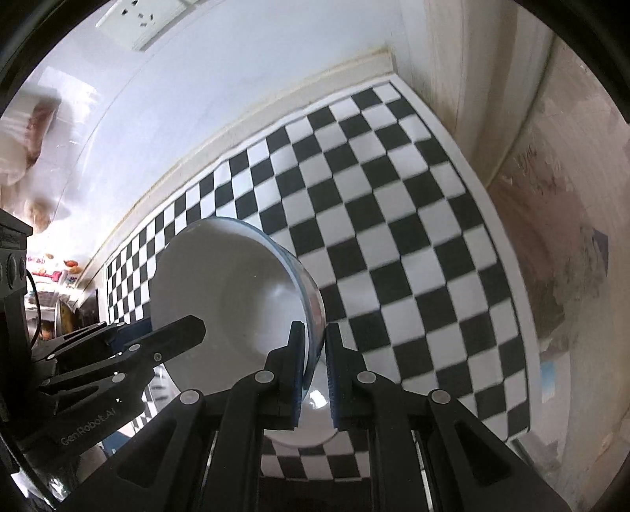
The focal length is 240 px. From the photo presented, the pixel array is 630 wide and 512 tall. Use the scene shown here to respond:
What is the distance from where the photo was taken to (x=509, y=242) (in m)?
0.20

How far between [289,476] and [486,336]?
31.9 cm

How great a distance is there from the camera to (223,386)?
14.2cm

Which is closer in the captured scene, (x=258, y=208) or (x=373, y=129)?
(x=373, y=129)

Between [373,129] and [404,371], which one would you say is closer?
[404,371]

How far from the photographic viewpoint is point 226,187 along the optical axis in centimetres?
35.9

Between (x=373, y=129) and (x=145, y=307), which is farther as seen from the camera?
(x=145, y=307)

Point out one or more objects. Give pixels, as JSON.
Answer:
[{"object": "wall socket", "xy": [149, 19]}, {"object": "side wall", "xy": [452, 59]}]

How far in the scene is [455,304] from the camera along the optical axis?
0.724ft

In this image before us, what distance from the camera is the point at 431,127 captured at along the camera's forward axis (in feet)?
0.82

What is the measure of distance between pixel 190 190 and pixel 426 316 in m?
0.43

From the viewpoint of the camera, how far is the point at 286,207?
12.22 inches

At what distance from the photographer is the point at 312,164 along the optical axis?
0.999ft

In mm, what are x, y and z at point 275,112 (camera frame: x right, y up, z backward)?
(-59, 242, -325)

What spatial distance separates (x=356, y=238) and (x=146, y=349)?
0.23 m

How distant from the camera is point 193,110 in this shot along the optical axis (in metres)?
0.28

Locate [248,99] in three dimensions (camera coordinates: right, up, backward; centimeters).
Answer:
(-9.7, 25.3, -29.7)

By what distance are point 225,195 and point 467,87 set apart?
1.249 feet
